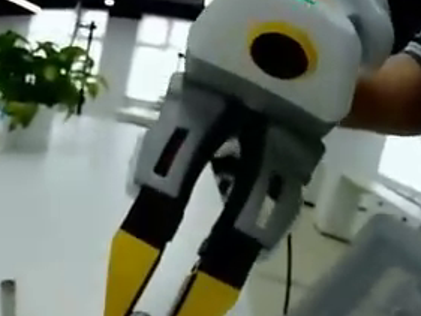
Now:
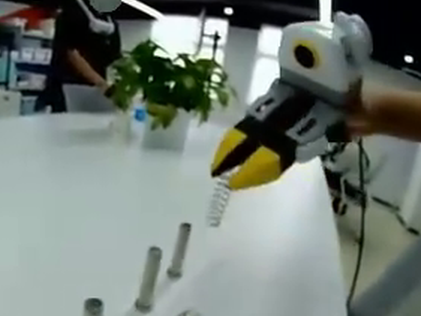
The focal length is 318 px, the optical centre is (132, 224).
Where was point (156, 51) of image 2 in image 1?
[16, 42]
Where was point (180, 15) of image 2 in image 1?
[59, 9]
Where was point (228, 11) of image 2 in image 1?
[109, 2]
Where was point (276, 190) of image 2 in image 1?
hidden
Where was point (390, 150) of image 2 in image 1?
hidden
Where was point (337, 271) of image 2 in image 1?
hidden
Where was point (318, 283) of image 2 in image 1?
hidden
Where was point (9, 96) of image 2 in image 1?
out of view
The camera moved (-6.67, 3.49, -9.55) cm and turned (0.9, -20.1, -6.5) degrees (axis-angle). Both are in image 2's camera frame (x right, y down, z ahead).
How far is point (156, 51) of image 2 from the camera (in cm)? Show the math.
Same point in image 1: (16, 42)
Lens distortion: too large to triangulate
Depth ≈ 90.3 cm
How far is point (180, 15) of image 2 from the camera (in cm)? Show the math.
Same point in image 1: (59, 9)
Lens distortion: too large to triangulate
Depth ≈ 429.6 cm
